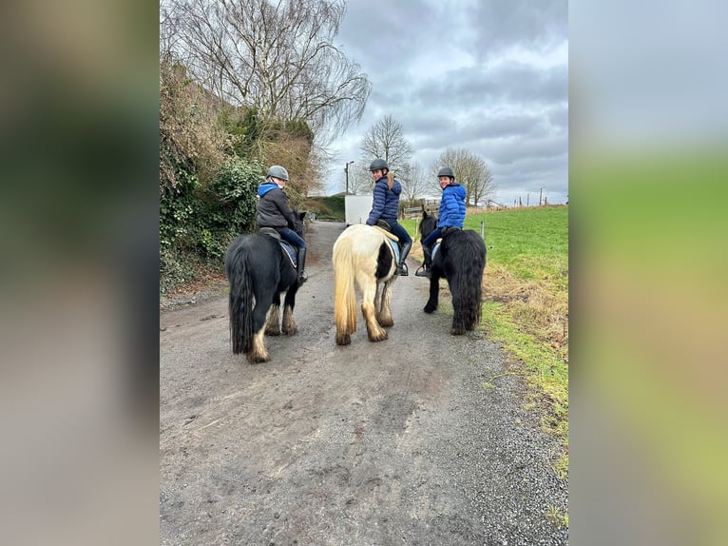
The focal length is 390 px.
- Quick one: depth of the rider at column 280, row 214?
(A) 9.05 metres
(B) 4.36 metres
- B
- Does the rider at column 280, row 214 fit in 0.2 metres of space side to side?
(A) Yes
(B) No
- B
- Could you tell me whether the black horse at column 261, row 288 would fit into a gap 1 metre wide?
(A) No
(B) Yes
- B
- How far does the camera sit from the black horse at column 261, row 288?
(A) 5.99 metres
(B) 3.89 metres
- B
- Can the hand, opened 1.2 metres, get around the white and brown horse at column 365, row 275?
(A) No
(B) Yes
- B
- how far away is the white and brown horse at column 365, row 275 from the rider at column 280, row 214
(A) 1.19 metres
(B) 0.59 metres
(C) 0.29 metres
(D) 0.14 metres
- A
